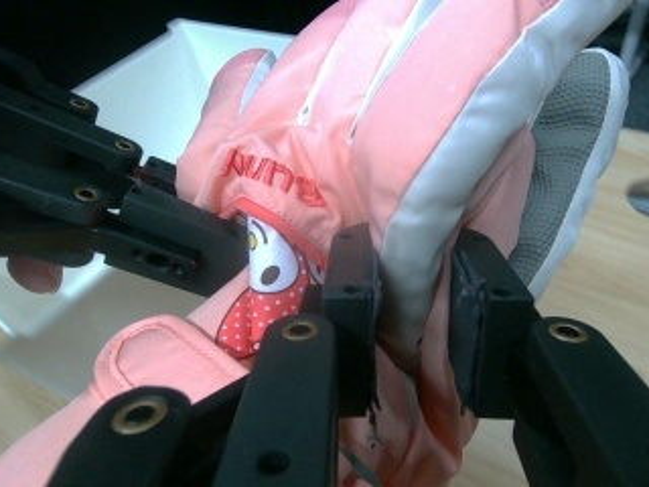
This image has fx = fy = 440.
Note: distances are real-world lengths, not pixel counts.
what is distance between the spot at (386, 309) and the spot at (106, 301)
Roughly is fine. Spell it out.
thirty-eight centimetres
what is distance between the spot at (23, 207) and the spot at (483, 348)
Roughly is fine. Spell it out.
ten centimetres
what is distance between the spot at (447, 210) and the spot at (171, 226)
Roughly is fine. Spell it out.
seven centimetres
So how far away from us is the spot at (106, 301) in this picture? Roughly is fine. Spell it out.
forty-one centimetres
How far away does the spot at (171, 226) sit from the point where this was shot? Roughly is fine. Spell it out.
eleven centimetres
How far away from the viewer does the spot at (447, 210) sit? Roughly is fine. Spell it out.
eight centimetres
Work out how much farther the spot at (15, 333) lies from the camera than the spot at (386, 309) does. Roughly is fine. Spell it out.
thirty-one centimetres
